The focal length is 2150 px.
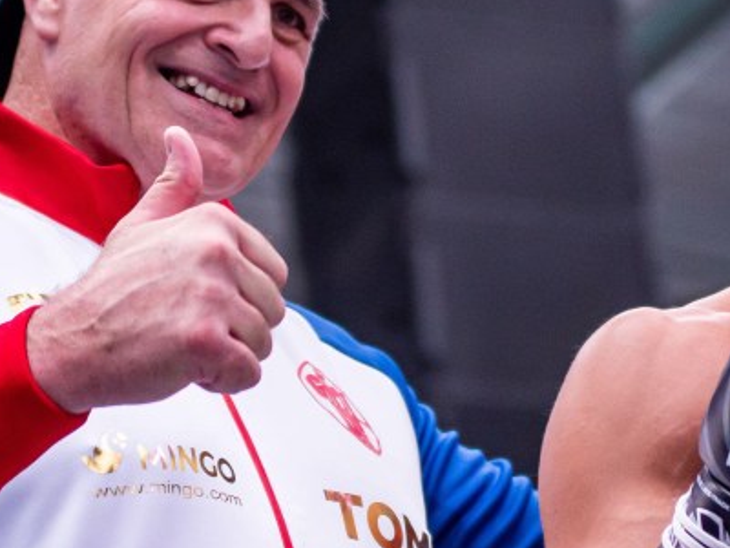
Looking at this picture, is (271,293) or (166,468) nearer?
(271,293)

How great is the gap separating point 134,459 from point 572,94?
10.3 feet

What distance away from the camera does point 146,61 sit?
2.42 metres

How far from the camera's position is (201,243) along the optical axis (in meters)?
1.81

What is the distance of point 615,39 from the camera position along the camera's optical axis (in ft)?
17.2

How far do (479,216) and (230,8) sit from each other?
2.59 meters

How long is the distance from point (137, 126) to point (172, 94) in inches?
2.1

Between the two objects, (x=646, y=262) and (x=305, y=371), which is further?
(x=646, y=262)

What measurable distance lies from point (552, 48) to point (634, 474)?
3073 millimetres

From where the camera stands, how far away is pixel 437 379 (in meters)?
4.80

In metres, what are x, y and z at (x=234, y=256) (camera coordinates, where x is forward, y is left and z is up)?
(1.81, 0.11, 0.01)

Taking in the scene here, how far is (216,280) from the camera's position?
180 cm

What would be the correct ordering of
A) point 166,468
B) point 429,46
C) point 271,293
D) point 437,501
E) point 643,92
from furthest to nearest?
point 643,92, point 429,46, point 437,501, point 166,468, point 271,293

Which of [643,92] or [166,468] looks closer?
[166,468]

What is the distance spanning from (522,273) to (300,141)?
832 mm

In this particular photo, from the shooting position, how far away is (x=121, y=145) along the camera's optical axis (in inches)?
95.8

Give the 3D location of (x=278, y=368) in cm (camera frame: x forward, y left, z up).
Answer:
(247, 10, -11)

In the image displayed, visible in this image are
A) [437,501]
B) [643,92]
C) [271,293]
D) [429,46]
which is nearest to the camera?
[271,293]

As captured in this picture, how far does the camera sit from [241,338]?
1798 mm

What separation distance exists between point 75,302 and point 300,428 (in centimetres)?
59

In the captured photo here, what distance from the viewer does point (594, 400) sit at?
7.49 ft

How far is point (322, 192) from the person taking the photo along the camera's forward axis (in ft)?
17.7

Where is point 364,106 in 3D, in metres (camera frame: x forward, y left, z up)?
(5.19, 0.00, 0.40)
